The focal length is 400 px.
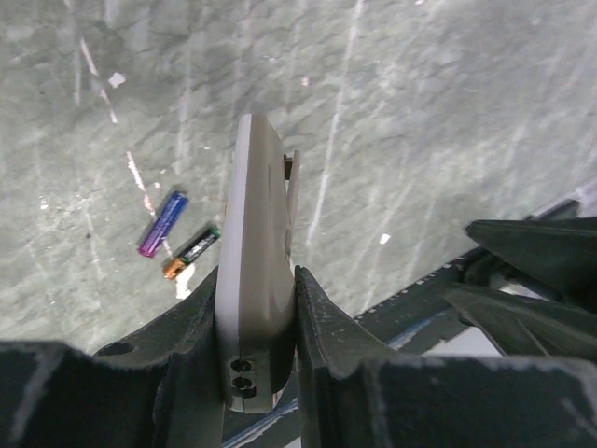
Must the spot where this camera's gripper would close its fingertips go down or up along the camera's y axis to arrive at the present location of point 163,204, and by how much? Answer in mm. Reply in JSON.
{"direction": "up", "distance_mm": 30}

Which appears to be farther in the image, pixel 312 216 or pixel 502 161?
pixel 502 161

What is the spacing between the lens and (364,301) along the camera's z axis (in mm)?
379

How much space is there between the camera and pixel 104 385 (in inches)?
1.69

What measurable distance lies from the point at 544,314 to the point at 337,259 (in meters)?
0.163

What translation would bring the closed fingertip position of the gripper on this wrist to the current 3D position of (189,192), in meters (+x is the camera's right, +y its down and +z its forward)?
(-0.055, -0.037, 0.096)

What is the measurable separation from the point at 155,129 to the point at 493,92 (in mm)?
283

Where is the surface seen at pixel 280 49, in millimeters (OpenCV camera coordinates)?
(-11, -103, 236)

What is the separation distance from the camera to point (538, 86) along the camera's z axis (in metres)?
0.377

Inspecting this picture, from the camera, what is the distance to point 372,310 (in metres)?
0.391

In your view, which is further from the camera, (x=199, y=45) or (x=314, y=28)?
(x=314, y=28)

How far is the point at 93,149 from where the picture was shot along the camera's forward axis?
0.206 meters

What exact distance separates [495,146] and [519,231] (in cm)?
16.8

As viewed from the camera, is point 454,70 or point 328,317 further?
point 454,70

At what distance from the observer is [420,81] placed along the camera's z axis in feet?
0.988

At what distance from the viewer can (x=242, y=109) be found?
0.788 feet

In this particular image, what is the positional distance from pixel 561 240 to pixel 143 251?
0.792ft

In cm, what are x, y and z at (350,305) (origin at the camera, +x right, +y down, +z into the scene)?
(4.7, 7.5, 37.1)

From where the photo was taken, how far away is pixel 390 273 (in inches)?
15.03

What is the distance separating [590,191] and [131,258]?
0.552 meters

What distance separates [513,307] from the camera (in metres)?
0.209

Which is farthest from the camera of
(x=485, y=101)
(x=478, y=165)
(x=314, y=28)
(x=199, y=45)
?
(x=478, y=165)

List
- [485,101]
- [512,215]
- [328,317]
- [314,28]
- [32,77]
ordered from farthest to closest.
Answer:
[512,215] > [485,101] > [314,28] > [32,77] > [328,317]

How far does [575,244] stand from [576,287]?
3.7 centimetres

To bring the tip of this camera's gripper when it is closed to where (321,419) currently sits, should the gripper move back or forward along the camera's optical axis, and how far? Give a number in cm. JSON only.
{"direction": "back", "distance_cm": 9.2}

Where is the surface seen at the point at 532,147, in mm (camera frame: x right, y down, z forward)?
(235, -77, 412)

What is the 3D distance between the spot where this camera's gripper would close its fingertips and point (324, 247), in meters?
0.176
